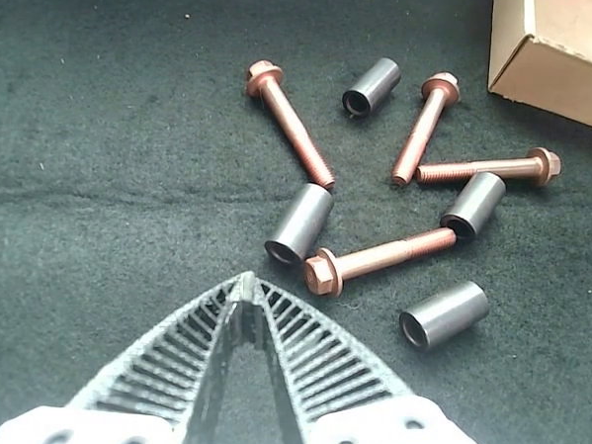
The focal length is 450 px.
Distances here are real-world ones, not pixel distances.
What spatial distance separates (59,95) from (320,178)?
0.123 meters

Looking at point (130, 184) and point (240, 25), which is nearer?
point (130, 184)

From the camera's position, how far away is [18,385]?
147 mm

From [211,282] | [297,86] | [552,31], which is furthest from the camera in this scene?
[552,31]

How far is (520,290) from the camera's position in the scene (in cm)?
20.5

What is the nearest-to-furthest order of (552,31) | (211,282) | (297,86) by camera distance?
(211,282) < (297,86) < (552,31)

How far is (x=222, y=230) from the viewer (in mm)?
186

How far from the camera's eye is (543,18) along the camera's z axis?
299 millimetres

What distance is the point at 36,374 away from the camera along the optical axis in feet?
0.490

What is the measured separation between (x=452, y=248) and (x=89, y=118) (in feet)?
0.567

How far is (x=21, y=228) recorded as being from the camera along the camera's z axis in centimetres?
17.0

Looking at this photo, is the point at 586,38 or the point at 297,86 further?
the point at 586,38

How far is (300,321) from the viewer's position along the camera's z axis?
109mm

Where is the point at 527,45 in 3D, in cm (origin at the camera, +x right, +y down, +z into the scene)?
(12.0, -9.2, 23.5)

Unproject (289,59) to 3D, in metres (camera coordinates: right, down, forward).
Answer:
(-0.004, -0.086, 0.238)

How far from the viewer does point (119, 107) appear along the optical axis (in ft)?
0.666

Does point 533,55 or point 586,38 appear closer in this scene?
point 533,55

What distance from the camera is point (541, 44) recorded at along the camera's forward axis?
233 mm

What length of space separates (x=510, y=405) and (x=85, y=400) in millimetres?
161

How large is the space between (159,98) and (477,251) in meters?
0.164

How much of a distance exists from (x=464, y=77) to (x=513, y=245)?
10.5cm

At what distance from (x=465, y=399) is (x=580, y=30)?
10.47 inches

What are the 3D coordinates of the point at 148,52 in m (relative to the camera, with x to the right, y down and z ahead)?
(-0.073, -0.084, 0.220)
